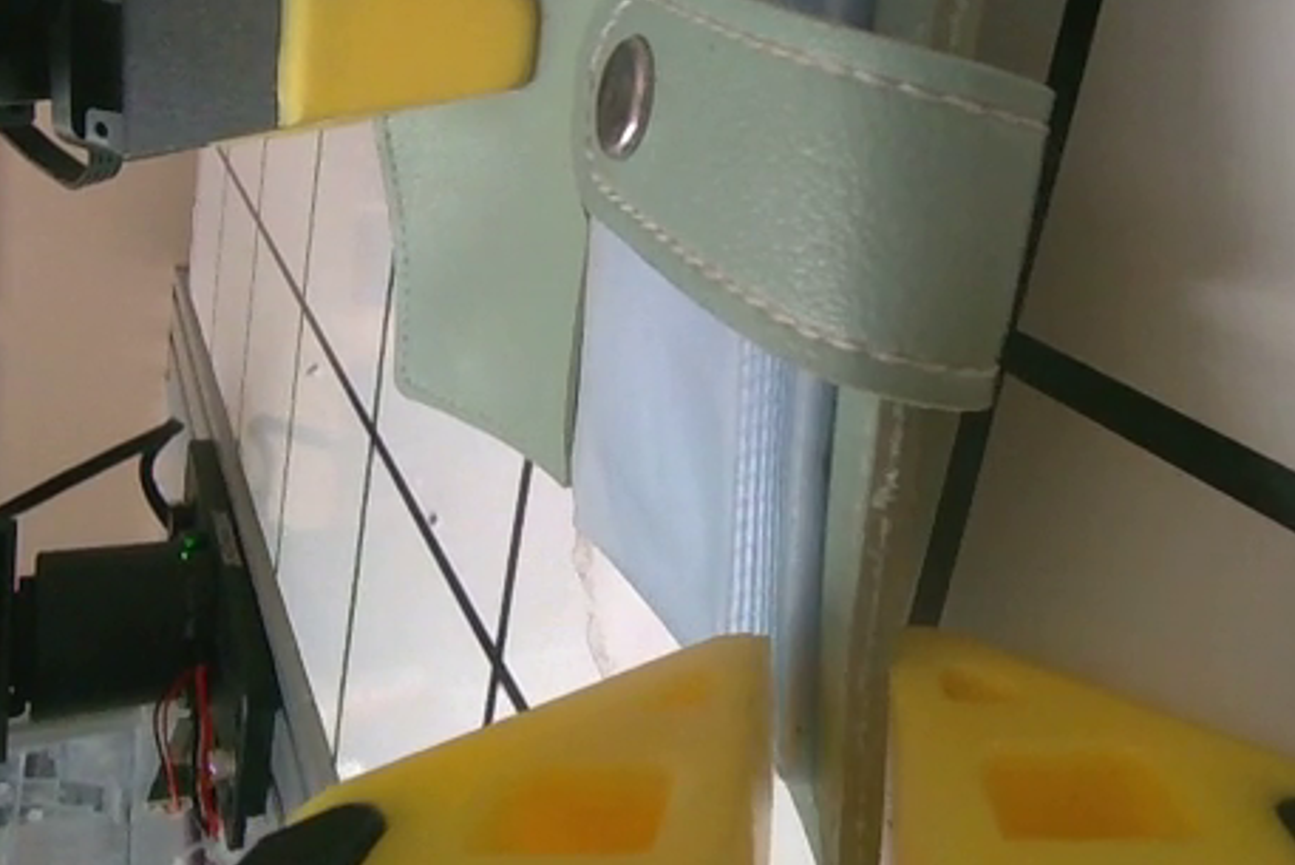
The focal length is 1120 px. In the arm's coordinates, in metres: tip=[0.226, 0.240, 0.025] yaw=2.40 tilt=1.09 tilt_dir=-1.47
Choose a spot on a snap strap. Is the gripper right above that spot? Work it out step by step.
Snap strap: pixel (803, 194)
Where the gripper would land: (825, 689)
Offset right in the picture ≈ 0.021 m
Offset up in the picture ≈ 0.036 m
Picture right, in the arm's axes = (cos(yaw), sin(yaw)) = (cos(2.40), sin(2.40)) = (-0.737, 0.675)
Picture up, in the arm's axes = (-sin(yaw), cos(yaw)) = (-0.675, -0.737)
Move = offset right · picture right + offset up · picture up = 0.021 · (-0.737, 0.675) + 0.036 · (-0.675, -0.737) = (-0.040, -0.012) m
New position = tip + move = (0.226, 0.240) + (-0.040, -0.012) = (0.186, 0.228) m
Distance to move = √((-0.040)² + (-0.012)²) = 0.042 m
Lined up (within 0.02 m)? 0.042 ≥ 0.02, so no
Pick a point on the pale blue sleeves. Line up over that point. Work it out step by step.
Pale blue sleeves: pixel (715, 404)
Where the gripper would land: (825, 689)
Offset right in the picture ≈ -0.012 m
Offset up in the picture ≈ 0.024 m
Picture right, in the arm's axes = (cos(yaw), sin(yaw)) = (cos(2.40), sin(2.40)) = (-0.737, 0.675)
Picture up, in the arm's axes = (-sin(yaw), cos(yaw)) = (-0.675, -0.737)
Move = offset right · picture right + offset up · picture up = -0.012 · (-0.737, 0.675) + 0.024 · (-0.675, -0.737) = (-0.007, -0.026) m
New position = tip + move = (0.226, 0.240) + (-0.007, -0.026) = (0.219, 0.214) m
Distance to move = √((-0.007)² + (-0.026)²) = 0.027 m
Lined up already (within 0.02 m)? 0.027 ≥ 0.02, so no
